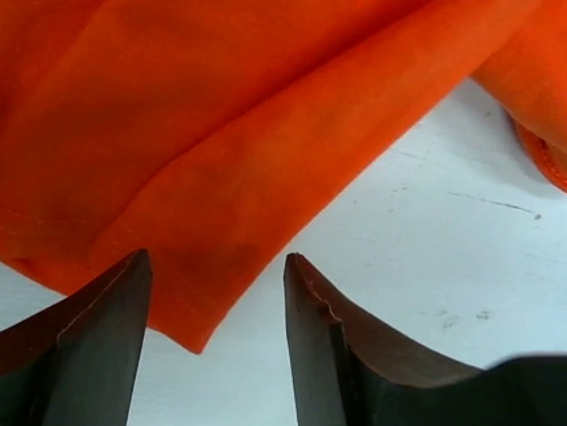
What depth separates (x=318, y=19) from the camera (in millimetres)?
124

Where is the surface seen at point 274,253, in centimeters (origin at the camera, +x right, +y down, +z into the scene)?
(-0.3, 1.3, 16.9)

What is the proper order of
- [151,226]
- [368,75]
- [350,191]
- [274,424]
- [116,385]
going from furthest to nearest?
[274,424] → [350,191] → [151,226] → [368,75] → [116,385]

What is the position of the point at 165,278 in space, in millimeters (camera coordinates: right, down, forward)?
(-38, 21, 166)

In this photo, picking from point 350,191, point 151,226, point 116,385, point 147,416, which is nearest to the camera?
point 116,385

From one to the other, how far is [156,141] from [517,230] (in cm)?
14.1

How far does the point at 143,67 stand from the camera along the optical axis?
12.4 cm

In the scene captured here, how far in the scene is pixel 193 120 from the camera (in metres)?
0.140

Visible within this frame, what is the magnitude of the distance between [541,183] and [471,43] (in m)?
0.094

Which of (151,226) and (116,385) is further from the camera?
(151,226)

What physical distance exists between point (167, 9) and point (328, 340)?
0.266 ft

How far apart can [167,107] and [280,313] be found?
0.096 metres

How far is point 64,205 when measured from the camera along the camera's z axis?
146 mm

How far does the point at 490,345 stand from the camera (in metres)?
0.236

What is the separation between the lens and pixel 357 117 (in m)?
0.134

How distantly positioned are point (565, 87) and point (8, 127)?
146 mm

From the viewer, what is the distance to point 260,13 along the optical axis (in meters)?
0.121

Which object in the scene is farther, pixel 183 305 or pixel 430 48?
pixel 183 305

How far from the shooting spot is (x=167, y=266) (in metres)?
0.164

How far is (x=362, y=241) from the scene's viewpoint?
0.190 metres

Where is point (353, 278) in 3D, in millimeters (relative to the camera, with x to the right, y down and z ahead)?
(26, 25, 198)

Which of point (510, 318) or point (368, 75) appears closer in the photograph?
point (368, 75)

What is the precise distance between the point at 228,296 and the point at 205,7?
0.315 feet
